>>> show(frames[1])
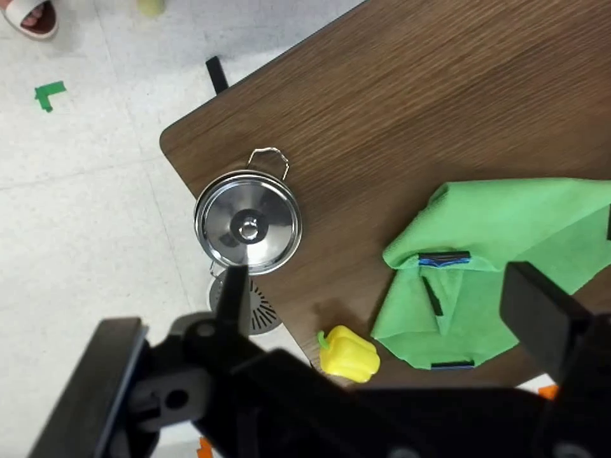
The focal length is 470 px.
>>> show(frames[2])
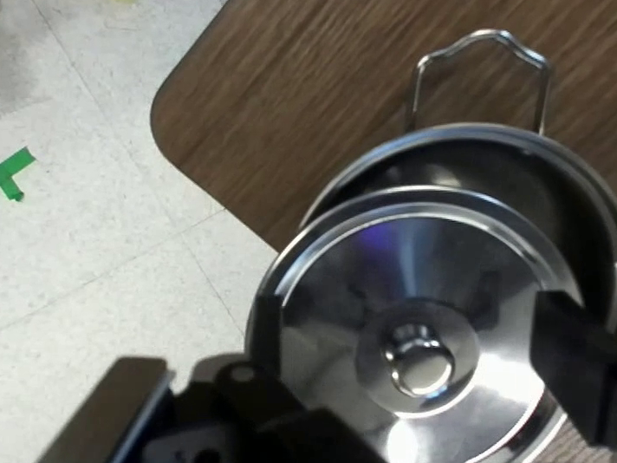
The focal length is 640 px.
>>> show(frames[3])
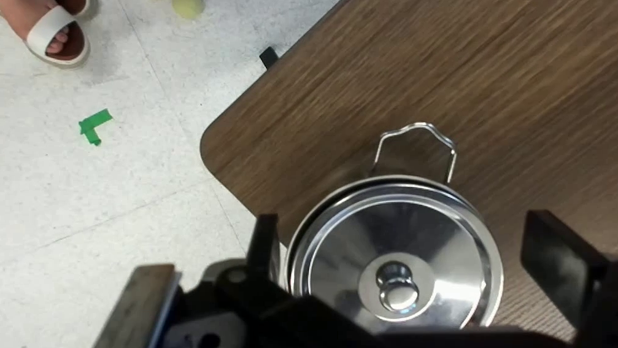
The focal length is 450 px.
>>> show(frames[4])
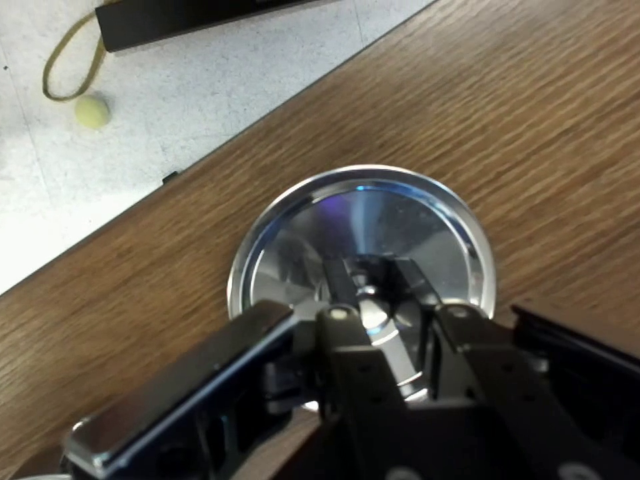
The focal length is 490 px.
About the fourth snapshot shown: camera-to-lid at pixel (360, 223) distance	175 mm.
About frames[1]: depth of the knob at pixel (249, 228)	407 mm.
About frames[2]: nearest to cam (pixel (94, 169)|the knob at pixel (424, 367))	The knob at pixel (424, 367).
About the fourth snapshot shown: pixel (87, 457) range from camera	77 mm.
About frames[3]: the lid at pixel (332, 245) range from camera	178 mm.
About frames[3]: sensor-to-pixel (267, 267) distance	117 mm.
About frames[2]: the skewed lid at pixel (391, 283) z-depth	168 mm.
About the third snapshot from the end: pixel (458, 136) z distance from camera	174 mm.
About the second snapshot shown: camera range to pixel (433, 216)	166 mm.
